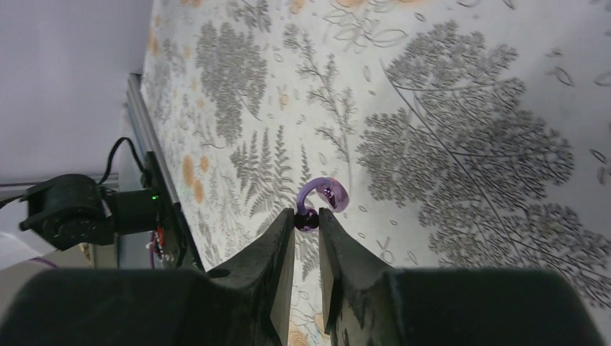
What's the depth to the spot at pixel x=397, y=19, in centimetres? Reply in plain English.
Depth: 15.4cm.

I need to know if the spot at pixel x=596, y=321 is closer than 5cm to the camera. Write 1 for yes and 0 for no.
0

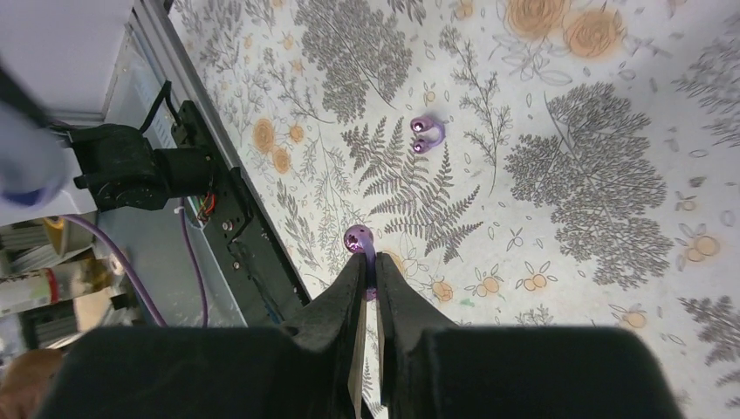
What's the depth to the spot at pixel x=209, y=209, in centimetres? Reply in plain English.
Depth: 50.7cm.

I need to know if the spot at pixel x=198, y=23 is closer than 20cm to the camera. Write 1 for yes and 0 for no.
0

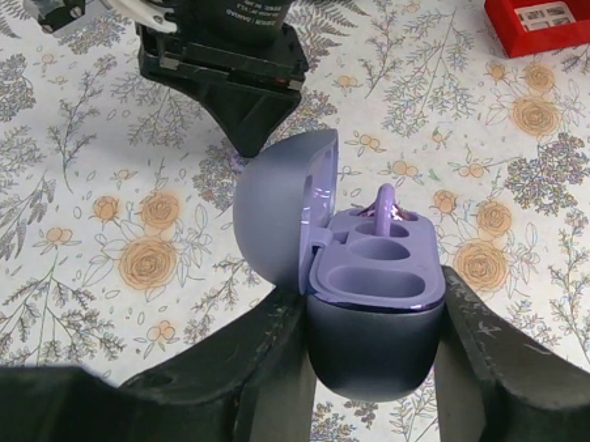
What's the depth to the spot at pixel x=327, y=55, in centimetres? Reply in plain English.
Depth: 48.6cm.

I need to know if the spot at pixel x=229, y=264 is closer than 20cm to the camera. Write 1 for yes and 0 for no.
0

